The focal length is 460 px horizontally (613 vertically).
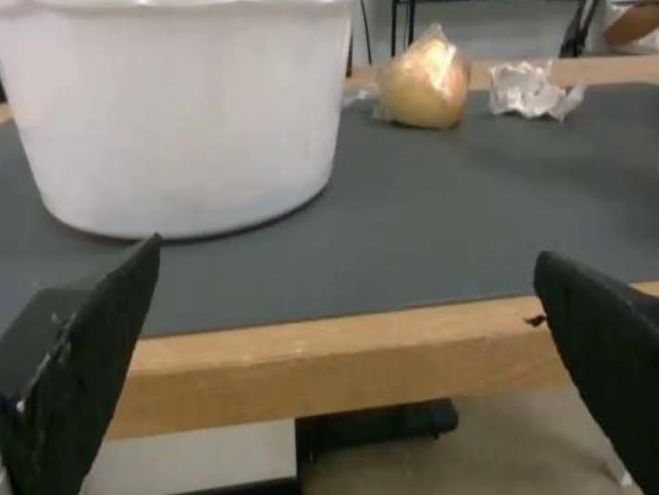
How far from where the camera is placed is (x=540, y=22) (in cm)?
312.1

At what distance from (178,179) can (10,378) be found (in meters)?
0.15

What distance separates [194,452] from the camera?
103.7 cm

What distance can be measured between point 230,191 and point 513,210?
0.17 meters

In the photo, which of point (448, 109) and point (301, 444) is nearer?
point (448, 109)

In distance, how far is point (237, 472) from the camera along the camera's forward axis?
107.7 cm

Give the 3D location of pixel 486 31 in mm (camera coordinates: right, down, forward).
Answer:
(1023, -1060, 3043)

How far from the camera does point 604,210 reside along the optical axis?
0.28 m

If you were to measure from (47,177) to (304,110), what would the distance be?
13.6 centimetres

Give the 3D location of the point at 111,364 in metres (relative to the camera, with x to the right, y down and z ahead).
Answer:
(-0.046, 0.018, 0.094)

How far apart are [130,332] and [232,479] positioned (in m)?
1.07

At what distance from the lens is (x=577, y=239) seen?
245 mm

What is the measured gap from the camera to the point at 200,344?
0.17 metres

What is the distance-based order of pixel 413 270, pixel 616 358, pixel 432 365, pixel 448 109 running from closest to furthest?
pixel 616 358
pixel 432 365
pixel 413 270
pixel 448 109

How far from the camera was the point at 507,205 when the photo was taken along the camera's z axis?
0.28m

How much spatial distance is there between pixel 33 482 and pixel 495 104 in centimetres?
47.4

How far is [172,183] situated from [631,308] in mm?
183

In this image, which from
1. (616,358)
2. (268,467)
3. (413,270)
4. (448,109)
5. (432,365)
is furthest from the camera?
(268,467)

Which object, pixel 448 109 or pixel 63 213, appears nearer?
pixel 63 213

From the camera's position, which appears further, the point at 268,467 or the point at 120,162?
the point at 268,467

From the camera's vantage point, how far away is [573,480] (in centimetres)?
116.2

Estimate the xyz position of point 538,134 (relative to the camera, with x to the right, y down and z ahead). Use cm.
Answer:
(18.5, -7.5, 41.4)

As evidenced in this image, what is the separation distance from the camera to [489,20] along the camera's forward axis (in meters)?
3.02
